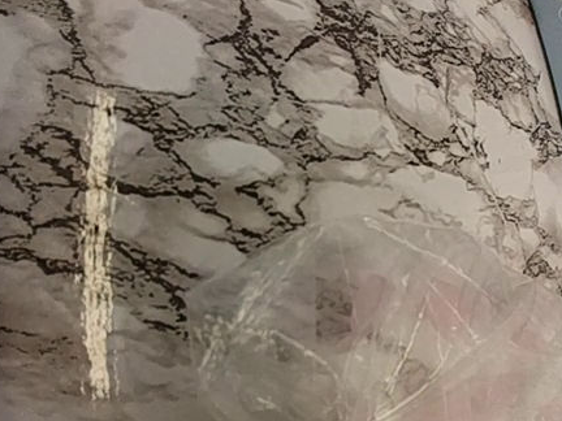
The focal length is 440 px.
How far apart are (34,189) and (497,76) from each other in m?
0.193

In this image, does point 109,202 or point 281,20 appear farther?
point 281,20

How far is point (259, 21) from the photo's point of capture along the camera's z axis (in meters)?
0.108

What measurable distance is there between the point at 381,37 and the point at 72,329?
124 mm

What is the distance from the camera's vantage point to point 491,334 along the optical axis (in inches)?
6.20

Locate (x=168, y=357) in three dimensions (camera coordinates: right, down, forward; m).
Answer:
(-0.024, 0.030, 0.085)

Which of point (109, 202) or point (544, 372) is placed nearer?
point (109, 202)

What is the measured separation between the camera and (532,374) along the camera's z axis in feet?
0.566

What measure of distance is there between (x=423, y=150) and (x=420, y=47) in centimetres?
4.1

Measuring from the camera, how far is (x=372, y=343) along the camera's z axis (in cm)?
12.0

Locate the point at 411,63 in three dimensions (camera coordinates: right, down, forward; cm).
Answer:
(4.5, -5.2, 14.4)

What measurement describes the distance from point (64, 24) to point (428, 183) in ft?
0.383

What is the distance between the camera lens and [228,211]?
9.8 cm

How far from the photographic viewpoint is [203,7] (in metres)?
0.099

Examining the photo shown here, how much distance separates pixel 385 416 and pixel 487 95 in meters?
0.139

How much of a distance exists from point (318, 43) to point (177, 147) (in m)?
0.054

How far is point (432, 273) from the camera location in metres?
0.139

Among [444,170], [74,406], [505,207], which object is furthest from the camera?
[505,207]

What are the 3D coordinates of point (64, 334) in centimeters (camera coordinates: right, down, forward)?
(-4.1, 2.3, 7.4)

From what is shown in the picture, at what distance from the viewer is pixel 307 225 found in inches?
4.32

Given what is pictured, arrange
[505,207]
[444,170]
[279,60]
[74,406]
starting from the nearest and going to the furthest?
[74,406] → [279,60] → [444,170] → [505,207]

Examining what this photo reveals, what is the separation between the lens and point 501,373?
15.8 centimetres

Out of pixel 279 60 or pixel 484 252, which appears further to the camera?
pixel 484 252
